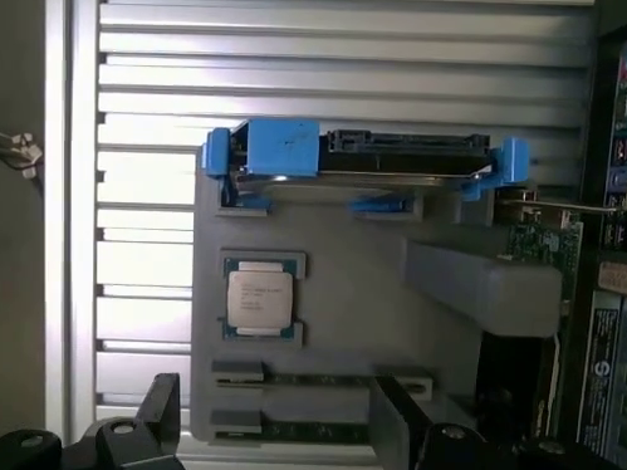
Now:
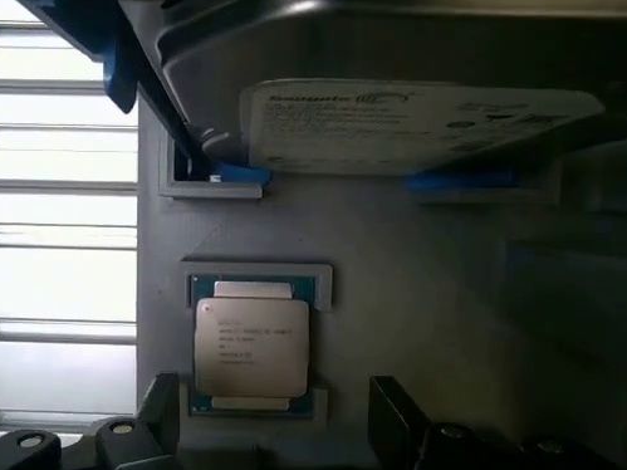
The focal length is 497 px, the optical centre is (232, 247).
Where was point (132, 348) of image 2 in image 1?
[189, 302]
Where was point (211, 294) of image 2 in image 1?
[237, 269]
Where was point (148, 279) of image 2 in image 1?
[200, 261]
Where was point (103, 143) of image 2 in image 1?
[173, 181]
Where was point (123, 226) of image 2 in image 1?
[185, 230]
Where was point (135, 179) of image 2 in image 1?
[193, 202]
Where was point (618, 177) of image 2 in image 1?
[467, 204]
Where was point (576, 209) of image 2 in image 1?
[446, 222]
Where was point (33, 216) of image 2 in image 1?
[131, 224]
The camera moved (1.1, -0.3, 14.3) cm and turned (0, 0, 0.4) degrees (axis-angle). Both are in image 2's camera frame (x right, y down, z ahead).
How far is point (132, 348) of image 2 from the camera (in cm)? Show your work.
Match in image 1: (189, 302)
Lens distortion: small
With the camera's turn undone = (189, 302) rotated by (0, 0, -0.4) degrees = (189, 302)
Parallax in x = 189 - 132 = 57 px
Pixels from centre = 189 - 232 = -43 px
Depth = (focal length * move right - pixels from centre * move ahead) / parallax = (497 * 1.1 - (-43) * 14.3) / 57 = (546.7 - (-614.9)) / 57 = 1161.6 / 57 = 20.4 cm
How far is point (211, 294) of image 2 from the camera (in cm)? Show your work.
Match in image 1: (237, 269)
Lens distortion: small
With the camera's turn undone = (237, 269) rotated by (0, 0, -0.4) degrees = (237, 269)
Parallax in x = 237 - 211 = 26 px
Pixels from centre = 237 - 232 = 5 px
Depth = (focal length * move right - pixels from centre * move ahead) / parallax = (497 * 1.1 - 5 * 14.3) / 26 = (546.7 - 71.5) / 26 = 475.2 / 26 = 18.3 cm
